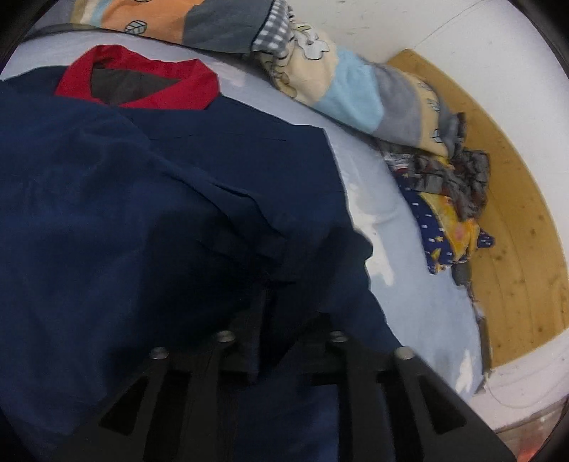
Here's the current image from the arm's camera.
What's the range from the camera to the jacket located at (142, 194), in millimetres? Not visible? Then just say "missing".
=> Somewhere near 101 mm.
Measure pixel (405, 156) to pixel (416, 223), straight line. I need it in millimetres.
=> 166 mm or so.
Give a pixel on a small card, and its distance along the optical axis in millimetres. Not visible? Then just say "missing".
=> missing
